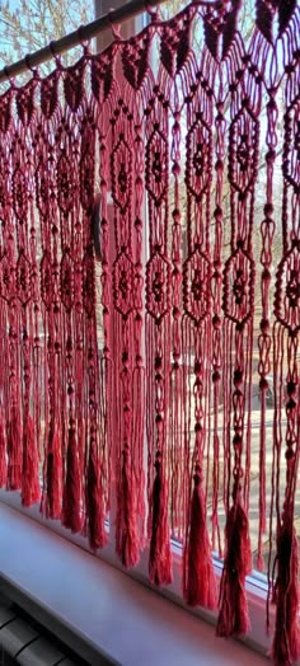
The distance between the camera and the yarn tassel at x=235, y=573 comes out to 95 cm.
The maximum extent of the dark red yarn at x=198, y=554 is roughly 15 cm.
In camera coordinates, the dark red yarn at x=198, y=554 has a depth of 100 cm.
